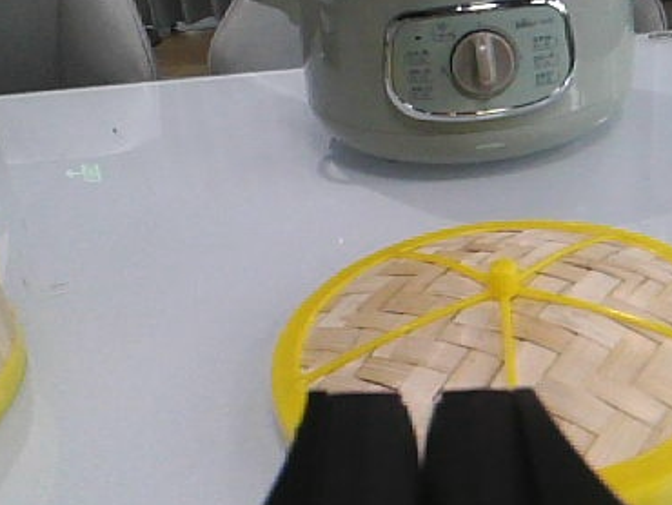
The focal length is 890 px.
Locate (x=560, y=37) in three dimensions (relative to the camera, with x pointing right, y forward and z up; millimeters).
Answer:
(141, 548, 135)

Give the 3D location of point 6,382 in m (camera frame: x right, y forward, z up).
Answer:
(-0.155, 0.446, -0.061)

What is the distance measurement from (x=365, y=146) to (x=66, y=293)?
21.4cm

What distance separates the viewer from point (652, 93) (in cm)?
69.8

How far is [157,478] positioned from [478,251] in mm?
186

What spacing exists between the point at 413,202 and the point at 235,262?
124 millimetres

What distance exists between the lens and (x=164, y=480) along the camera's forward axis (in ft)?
1.269

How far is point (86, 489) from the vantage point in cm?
39.0

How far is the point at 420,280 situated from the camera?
432 mm

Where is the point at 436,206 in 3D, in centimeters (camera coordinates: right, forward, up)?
(6.5, 57.5, 3.0)

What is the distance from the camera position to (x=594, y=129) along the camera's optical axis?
0.649 meters

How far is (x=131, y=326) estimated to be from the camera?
0.499m

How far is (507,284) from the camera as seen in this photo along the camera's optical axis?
39.8cm

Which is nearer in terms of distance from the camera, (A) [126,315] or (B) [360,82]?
(A) [126,315]

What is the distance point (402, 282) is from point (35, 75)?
2.411 feet

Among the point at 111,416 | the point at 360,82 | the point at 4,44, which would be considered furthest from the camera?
the point at 4,44

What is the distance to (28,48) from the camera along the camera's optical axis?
1.034 m

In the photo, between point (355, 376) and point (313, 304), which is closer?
point (355, 376)

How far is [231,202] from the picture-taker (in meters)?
0.625

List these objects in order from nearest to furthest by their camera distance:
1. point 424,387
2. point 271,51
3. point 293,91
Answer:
1. point 424,387
2. point 293,91
3. point 271,51

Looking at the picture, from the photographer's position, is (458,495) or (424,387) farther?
(424,387)

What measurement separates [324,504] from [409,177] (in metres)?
0.537

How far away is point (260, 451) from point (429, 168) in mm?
293
